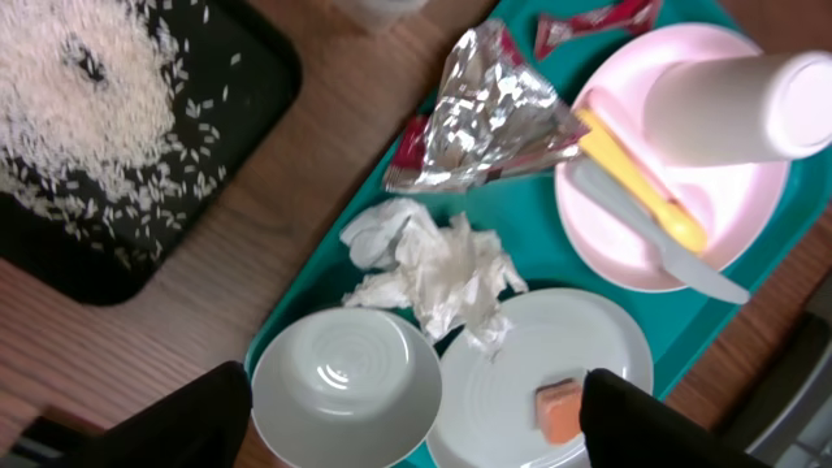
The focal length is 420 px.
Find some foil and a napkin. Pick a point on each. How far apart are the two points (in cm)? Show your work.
Foil: pixel (501, 129), depth ≈ 25.6 cm
Napkin: pixel (446, 267), depth ≈ 26.3 cm
Difference in the image plane ≈ 9.0 cm
Depth difference = 26.3 - 25.6 = 0.7 cm
Total distance = √(difference in the image plane² + depth difference²) = √(9.0² + 0.7²) = 9.0 cm
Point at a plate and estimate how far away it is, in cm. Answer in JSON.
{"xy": [573, 336], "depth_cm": 33.1}
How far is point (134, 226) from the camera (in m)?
0.264
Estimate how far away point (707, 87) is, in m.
0.256
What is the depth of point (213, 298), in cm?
28.5
